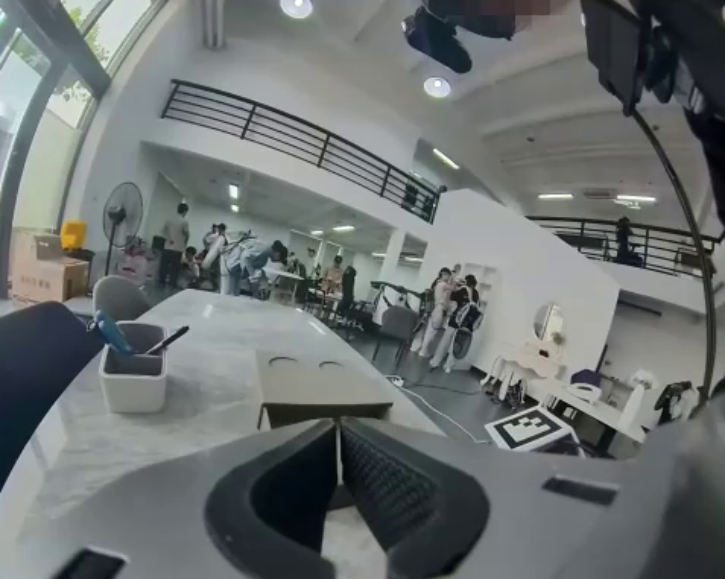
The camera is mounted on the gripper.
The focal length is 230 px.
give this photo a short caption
gripper's view of a busy, high-ceilinged workspace
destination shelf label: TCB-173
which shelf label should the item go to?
TCB-173
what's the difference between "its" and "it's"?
"its" shows possession, while "it's" is short for "it is" or "it has".
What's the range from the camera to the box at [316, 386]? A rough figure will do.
0.4 m
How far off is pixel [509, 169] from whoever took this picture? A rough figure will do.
6.3 m
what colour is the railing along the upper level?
black
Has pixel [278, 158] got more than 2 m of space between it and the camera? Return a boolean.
True
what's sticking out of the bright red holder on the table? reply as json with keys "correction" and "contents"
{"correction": "the holder is white, not red", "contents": ["something blue", "a dark pen-like stick"]}
